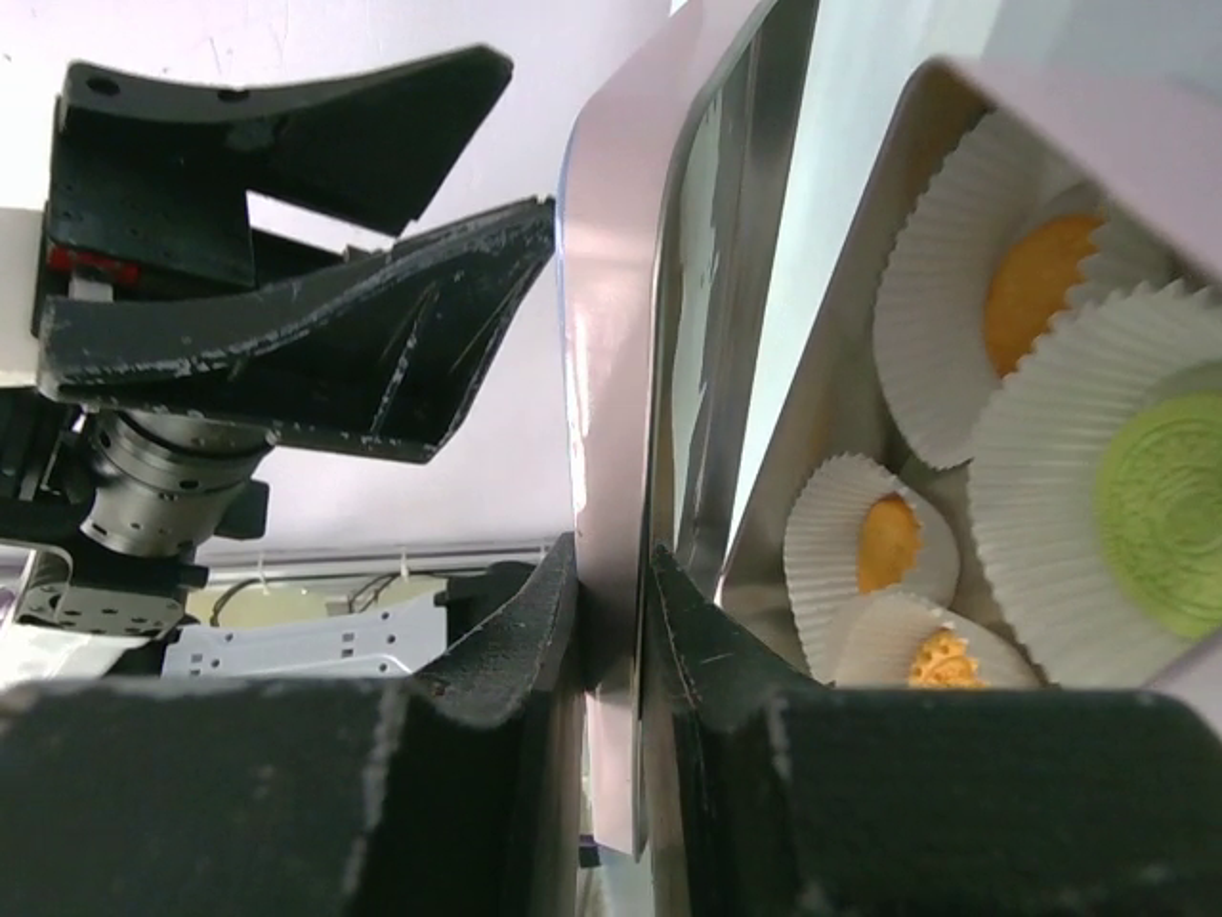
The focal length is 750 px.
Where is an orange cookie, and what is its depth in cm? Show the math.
Position in the image: (1037, 272)
Opposite edges: (987, 354), (1076, 216)
Size in pixels = √((1076 − 987)² + (354 − 216)²) = 164 px
True size ≈ 4.0 cm
Distance = focal length × true size / size in pixels = 750 × 4.0 / 164 = 18.3 cm
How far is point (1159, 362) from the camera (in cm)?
13.7
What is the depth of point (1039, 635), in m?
0.160
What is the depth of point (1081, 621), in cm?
15.7
